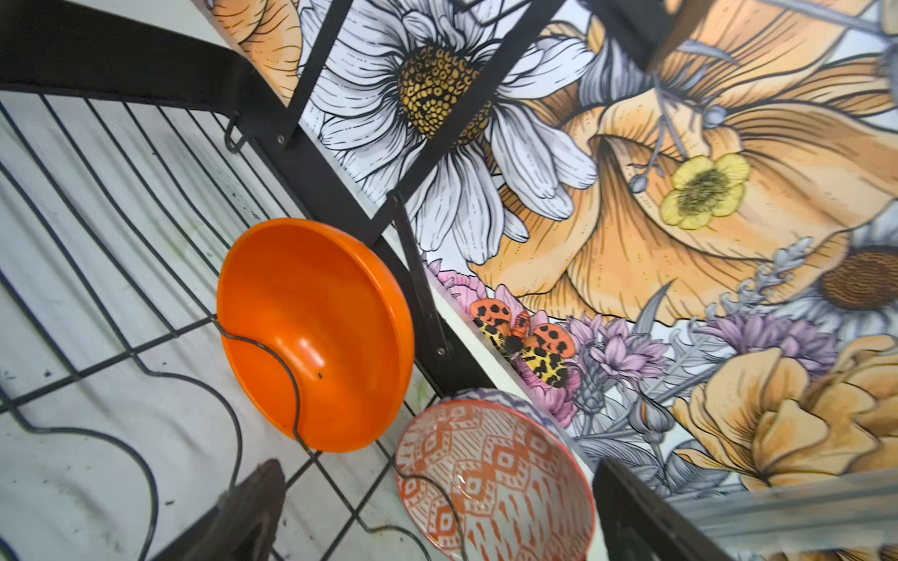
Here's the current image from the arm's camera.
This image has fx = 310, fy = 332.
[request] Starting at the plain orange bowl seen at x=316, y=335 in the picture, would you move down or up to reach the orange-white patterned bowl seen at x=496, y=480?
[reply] Down.
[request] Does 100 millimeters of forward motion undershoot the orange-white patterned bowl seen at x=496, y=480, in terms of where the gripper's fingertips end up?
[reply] No.
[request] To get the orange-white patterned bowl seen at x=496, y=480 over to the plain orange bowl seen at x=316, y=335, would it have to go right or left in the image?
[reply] Left.
